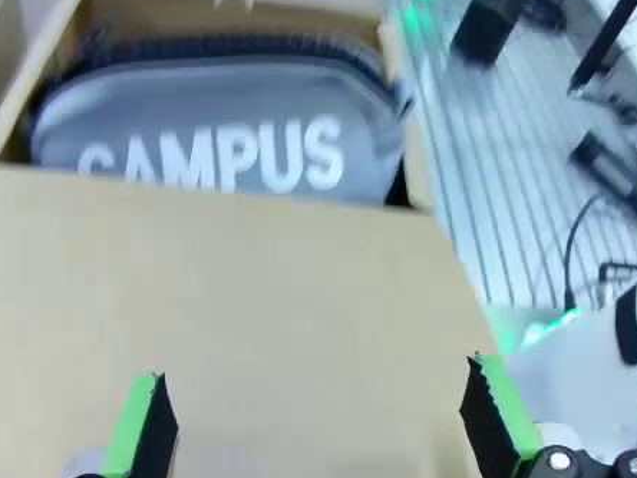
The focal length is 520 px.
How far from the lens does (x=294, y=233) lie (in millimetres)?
230

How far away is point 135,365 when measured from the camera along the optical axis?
166mm

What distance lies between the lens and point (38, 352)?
15.9 cm

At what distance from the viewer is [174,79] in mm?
263

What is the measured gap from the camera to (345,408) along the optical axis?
0.170m

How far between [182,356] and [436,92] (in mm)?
623

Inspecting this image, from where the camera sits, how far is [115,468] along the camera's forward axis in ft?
0.311

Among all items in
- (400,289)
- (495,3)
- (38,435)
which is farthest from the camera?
(495,3)

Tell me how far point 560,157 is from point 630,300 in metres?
0.441

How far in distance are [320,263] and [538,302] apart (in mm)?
411

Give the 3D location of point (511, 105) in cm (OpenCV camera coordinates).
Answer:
(29.4, -20.2, 73.8)

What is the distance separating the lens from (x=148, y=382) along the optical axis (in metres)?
0.124

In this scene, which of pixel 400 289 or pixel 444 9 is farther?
pixel 444 9

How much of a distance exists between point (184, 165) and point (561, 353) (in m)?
0.312

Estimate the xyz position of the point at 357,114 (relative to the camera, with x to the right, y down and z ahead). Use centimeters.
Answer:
(2.2, -6.9, 28.0)

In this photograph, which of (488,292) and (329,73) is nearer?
(329,73)

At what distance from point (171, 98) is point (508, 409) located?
23.3 cm

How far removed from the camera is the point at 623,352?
0.305m

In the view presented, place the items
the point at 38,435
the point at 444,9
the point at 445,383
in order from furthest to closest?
the point at 444,9
the point at 445,383
the point at 38,435

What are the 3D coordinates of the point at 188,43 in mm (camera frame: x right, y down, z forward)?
(-68, -104, 258)

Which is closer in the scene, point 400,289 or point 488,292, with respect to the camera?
point 400,289

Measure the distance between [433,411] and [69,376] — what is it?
0.415 feet

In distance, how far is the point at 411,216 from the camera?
25.7 centimetres
